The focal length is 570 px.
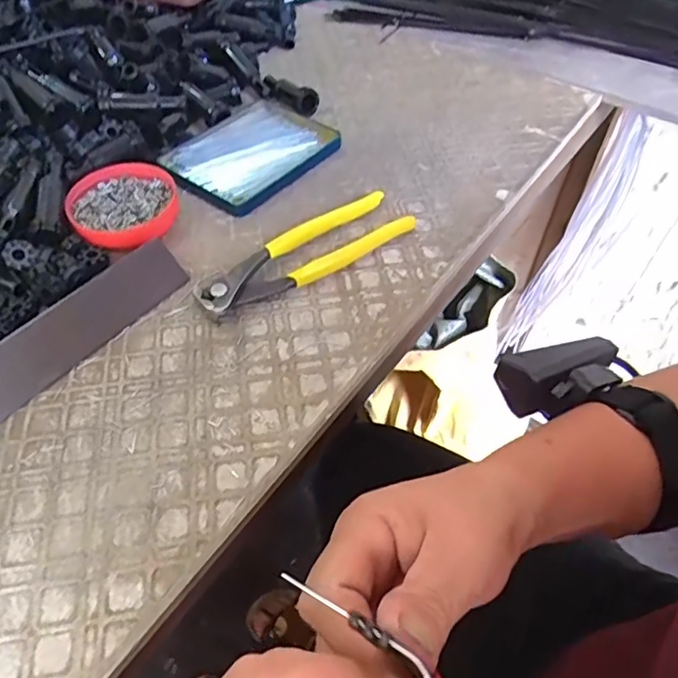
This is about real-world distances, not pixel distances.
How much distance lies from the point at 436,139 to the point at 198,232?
23.3 cm

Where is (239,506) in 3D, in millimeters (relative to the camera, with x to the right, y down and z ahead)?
(-51, 85, 291)

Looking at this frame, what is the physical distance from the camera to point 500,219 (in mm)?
431

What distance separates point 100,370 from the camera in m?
0.35

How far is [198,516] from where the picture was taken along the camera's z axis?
0.29 m

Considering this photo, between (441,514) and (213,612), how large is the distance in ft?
2.92

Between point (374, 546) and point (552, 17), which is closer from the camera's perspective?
point (374, 546)

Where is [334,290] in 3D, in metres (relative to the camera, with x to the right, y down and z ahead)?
(-0.003, -0.033, 0.387)

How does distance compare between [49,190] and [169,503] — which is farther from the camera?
[49,190]

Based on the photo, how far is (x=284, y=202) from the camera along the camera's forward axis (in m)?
0.46

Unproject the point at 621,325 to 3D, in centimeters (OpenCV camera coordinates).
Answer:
(45.7, -2.2, 92.5)

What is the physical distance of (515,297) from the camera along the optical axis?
1090 mm

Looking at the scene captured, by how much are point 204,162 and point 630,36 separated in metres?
0.50

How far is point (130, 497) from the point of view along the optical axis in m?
0.29

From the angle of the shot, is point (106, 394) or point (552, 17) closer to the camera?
point (106, 394)

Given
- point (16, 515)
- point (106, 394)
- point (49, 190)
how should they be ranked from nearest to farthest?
point (16, 515)
point (106, 394)
point (49, 190)

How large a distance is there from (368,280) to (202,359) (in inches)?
4.87

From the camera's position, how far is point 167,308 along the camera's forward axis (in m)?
0.38

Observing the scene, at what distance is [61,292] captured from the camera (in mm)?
373

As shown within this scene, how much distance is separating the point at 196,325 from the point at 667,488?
0.28 metres

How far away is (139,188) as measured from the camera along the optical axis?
0.44 m

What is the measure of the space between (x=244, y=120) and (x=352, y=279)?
230mm

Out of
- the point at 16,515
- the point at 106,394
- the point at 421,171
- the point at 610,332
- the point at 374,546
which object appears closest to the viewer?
the point at 374,546
